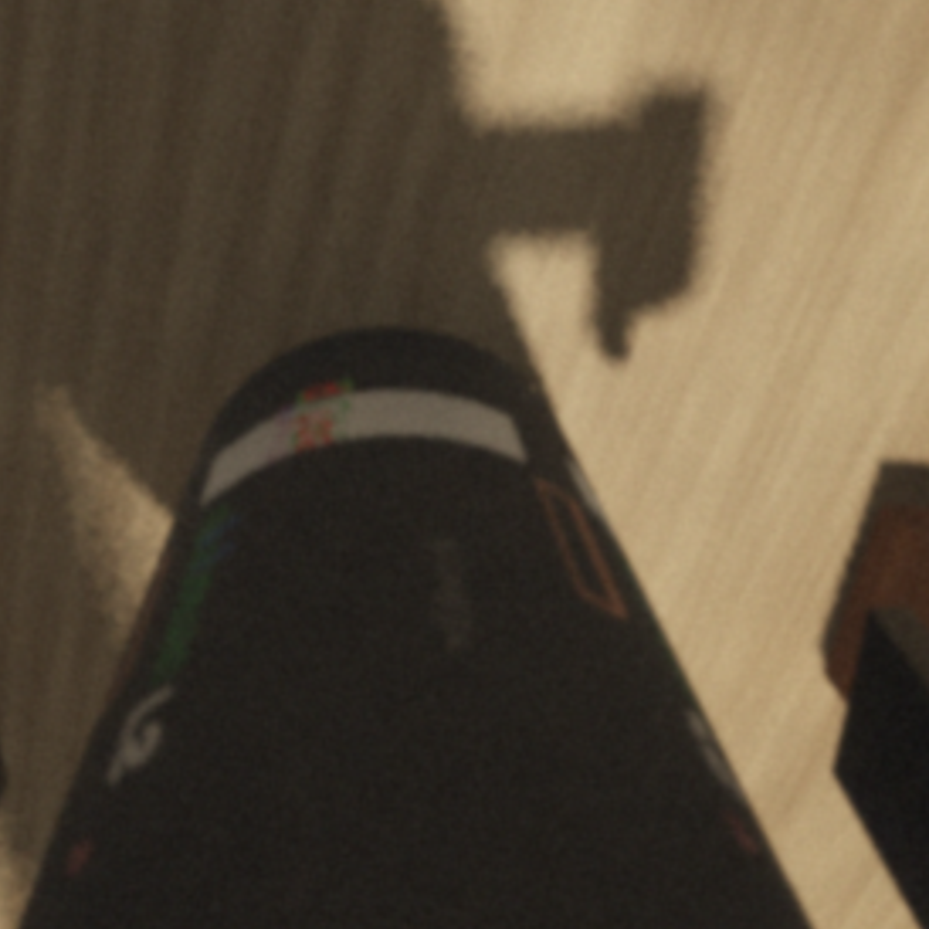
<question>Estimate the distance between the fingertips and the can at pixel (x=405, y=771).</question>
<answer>1.3 in</answer>
